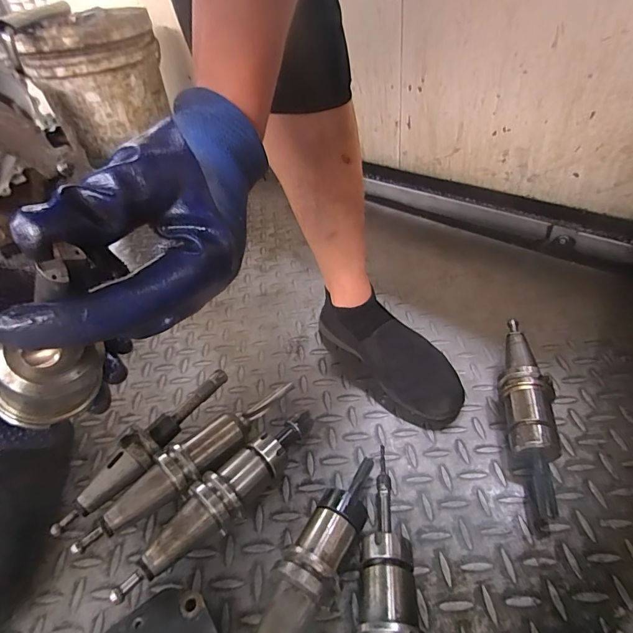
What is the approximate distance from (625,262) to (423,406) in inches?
18.12

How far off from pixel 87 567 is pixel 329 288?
0.416 metres

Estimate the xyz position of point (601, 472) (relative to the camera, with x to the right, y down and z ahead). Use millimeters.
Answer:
(310, 170, 448)

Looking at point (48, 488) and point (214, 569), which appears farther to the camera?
point (48, 488)

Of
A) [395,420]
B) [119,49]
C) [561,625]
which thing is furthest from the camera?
[119,49]

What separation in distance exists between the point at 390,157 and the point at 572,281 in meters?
0.428

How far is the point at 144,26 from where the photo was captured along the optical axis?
0.937m

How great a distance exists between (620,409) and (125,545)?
591 mm

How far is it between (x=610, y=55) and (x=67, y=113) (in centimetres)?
105.2

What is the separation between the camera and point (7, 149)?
777 millimetres

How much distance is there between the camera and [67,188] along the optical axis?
169 mm

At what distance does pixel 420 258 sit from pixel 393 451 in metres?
0.409

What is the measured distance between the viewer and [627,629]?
1.034 ft

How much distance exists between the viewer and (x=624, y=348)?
1.882 feet

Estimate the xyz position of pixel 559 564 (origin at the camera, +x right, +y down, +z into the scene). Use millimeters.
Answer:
(229, 233, 388)

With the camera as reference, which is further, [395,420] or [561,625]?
[395,420]

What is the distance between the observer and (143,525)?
448 millimetres

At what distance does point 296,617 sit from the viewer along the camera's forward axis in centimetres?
33.5

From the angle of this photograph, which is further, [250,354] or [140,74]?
[140,74]

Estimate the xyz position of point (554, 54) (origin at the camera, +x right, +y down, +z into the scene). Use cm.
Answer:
(34.3, -37.8, 59.3)

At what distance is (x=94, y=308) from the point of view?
0.171 m

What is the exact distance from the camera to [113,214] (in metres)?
0.179

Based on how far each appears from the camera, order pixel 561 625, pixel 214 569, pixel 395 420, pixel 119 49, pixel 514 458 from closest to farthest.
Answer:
pixel 561 625 → pixel 214 569 → pixel 514 458 → pixel 395 420 → pixel 119 49
